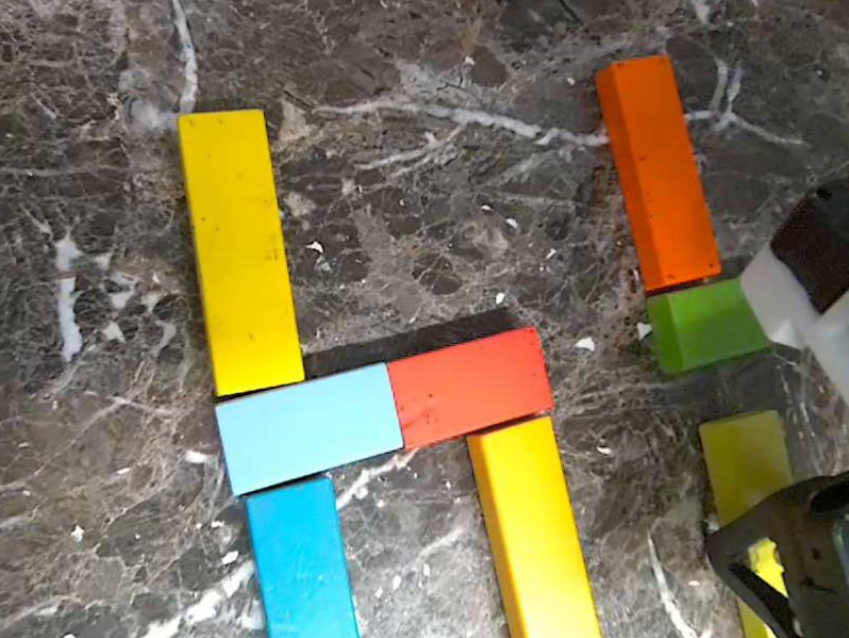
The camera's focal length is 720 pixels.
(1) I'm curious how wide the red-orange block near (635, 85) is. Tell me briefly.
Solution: About 32 millimeters, judging by the image.
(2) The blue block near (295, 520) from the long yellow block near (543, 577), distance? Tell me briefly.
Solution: About 92 millimeters apart.
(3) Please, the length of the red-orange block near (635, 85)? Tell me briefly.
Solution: Around 89 millimeters, longest side.
